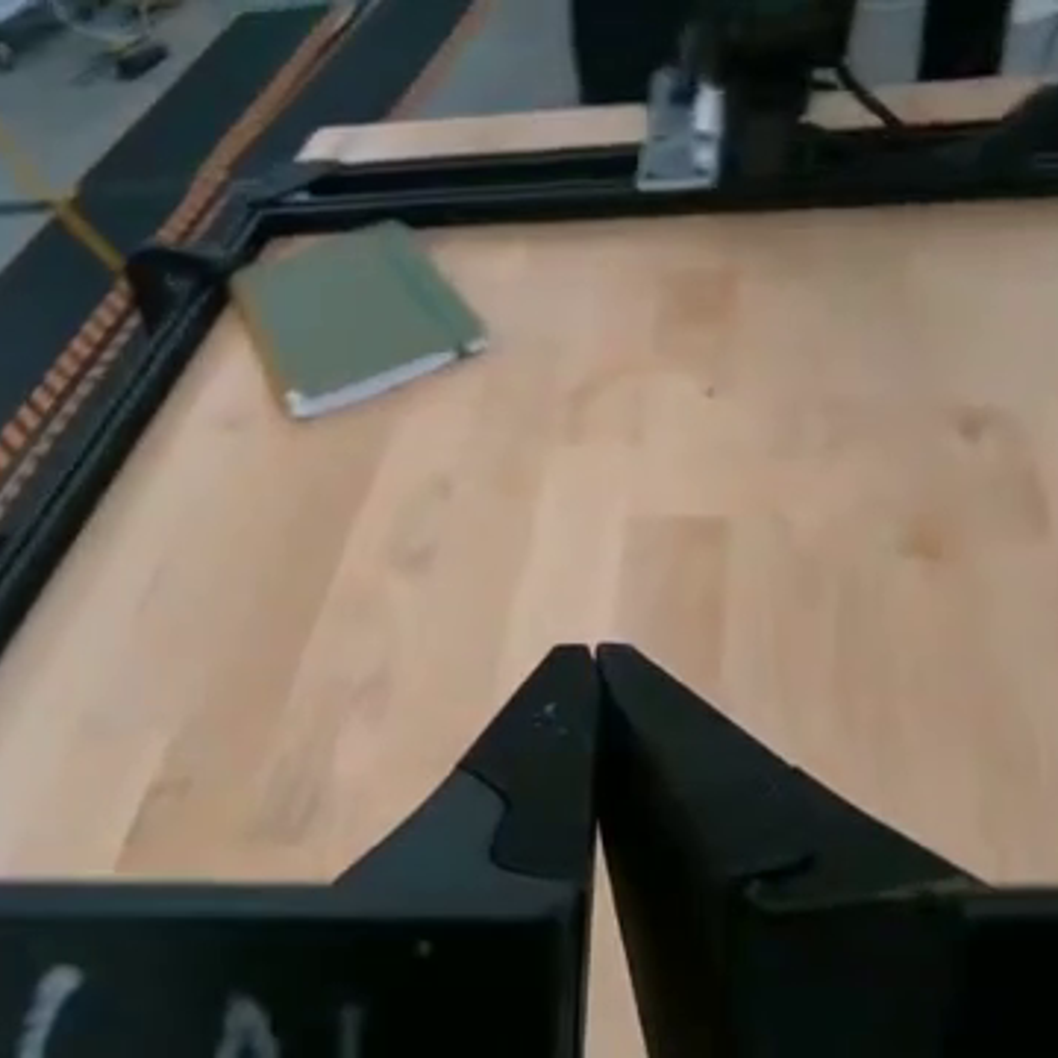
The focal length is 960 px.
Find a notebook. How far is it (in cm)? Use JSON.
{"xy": [362, 321], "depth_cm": 61.0}
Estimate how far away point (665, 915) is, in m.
0.076
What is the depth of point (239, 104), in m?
3.121
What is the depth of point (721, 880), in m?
0.062
